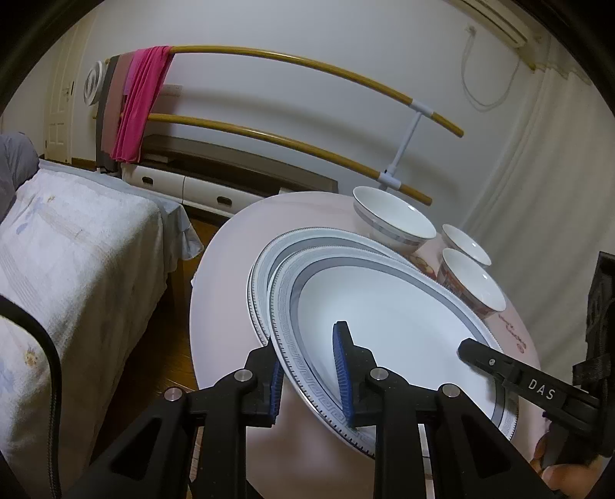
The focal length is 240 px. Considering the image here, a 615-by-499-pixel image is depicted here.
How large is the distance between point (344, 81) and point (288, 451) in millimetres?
1628

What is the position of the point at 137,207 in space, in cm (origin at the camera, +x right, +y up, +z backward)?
(-49.8, 17.9, -56.2)

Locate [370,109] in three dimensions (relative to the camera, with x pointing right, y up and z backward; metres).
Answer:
(0.380, 0.979, -1.233)

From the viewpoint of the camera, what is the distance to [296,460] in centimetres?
10.9

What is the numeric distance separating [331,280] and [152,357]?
863mm

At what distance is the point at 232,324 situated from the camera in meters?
0.17

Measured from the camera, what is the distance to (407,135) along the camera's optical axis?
1071 mm

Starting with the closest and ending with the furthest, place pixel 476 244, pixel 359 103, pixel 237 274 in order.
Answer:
pixel 237 274
pixel 476 244
pixel 359 103

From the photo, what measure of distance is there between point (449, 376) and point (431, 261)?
0.998ft

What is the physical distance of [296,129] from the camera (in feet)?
4.48

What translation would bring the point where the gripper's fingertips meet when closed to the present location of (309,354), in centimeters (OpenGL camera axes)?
(0.1, -1.5, -0.3)

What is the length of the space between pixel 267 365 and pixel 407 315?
5.37 inches

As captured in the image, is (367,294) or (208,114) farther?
(208,114)

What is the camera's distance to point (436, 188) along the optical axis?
4.867ft

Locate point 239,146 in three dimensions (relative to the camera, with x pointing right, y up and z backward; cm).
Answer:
(-47.4, 83.4, -146.2)

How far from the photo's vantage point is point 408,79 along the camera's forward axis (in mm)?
1065

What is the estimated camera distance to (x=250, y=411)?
0.07 meters

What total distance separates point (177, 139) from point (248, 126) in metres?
0.54

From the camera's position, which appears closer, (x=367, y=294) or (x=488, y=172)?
(x=367, y=294)

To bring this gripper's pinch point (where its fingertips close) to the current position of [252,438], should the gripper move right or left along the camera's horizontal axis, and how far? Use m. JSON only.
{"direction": "left", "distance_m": 0.032}

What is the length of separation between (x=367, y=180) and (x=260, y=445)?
5.354 ft

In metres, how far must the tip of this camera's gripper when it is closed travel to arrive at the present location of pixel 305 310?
0.03

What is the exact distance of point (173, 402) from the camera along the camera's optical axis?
62mm

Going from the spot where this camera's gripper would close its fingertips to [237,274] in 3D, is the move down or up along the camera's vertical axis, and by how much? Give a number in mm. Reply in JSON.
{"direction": "up", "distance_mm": 30}

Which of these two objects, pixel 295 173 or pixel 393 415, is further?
pixel 295 173

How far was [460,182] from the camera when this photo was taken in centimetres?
141.5

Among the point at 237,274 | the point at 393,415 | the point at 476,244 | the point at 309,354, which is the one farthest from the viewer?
the point at 476,244
